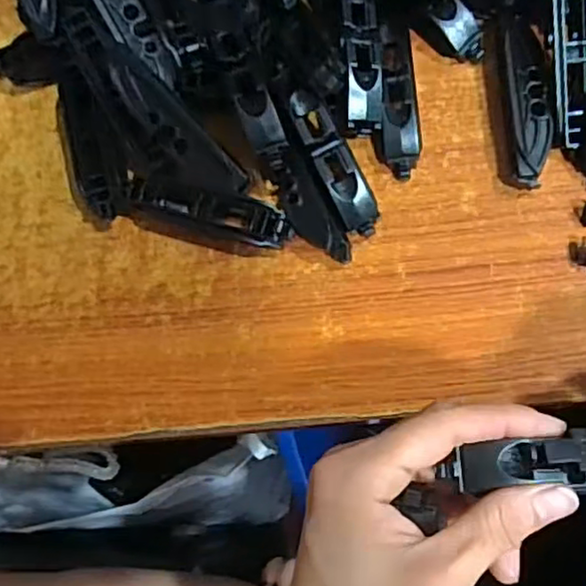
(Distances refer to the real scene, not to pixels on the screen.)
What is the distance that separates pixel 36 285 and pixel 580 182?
0.26 meters

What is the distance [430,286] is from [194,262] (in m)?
0.11

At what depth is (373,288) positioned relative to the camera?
0.30 metres

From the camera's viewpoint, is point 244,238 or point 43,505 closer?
point 244,238

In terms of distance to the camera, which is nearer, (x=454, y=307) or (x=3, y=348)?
(x=454, y=307)

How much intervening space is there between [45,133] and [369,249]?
0.18 metres

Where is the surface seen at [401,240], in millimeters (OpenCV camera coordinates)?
(52, -23, 301)

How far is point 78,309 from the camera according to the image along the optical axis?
340mm

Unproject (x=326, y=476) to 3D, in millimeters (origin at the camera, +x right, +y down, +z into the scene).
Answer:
(11, 58, 199)

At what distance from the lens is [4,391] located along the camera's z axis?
337 millimetres

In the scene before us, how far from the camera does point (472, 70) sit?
310 mm

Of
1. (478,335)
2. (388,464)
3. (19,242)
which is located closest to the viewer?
(388,464)

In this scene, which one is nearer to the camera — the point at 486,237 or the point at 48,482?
the point at 486,237

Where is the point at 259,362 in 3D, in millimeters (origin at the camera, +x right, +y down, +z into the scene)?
(-13, 33, 305)

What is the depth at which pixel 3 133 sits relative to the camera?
37.4cm

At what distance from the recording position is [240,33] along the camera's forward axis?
0.30 meters

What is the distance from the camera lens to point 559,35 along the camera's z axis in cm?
26.8

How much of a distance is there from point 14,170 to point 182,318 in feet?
0.39

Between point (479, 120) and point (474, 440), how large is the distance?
168 millimetres

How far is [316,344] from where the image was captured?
300 millimetres

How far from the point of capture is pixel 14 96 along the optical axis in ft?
1.24

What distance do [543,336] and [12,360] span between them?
0.822 feet

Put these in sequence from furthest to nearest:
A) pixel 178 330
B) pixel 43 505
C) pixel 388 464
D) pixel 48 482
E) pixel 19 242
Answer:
pixel 48 482
pixel 43 505
pixel 19 242
pixel 178 330
pixel 388 464
